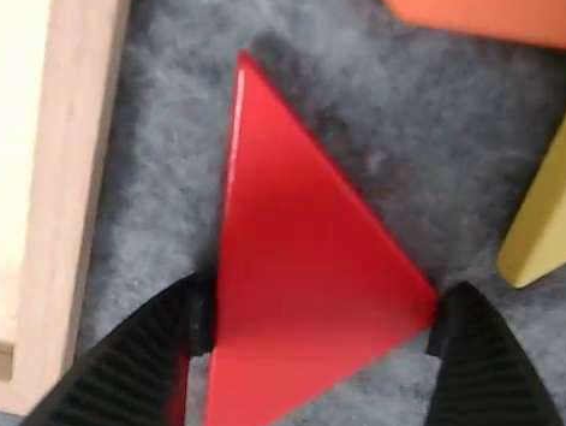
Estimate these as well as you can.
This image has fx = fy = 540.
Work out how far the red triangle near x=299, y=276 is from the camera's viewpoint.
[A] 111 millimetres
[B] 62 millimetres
[A] 111 millimetres

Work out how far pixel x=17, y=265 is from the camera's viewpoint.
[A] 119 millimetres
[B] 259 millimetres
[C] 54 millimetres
[A] 119 millimetres

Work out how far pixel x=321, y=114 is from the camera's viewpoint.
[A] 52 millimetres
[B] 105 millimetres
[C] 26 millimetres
[B] 105 millimetres

